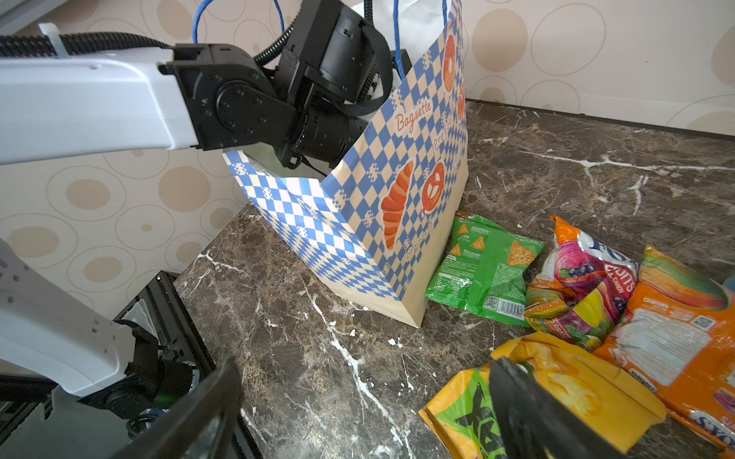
The checkered paper bag at 366,223, compared to the green chip packet at 478,284, appears on the left side in the image.
In this photo, the way the checkered paper bag at 366,223 must go, left or right, to reach the multicoloured fruit-candy packet at 580,290 is right.
Along the camera's depth axis, the multicoloured fruit-candy packet at 580,290 relative to the checkered paper bag at 366,223 is farther.
the green chip packet at 478,284 is the destination; in depth from the camera, the checkered paper bag at 366,223 goes farther
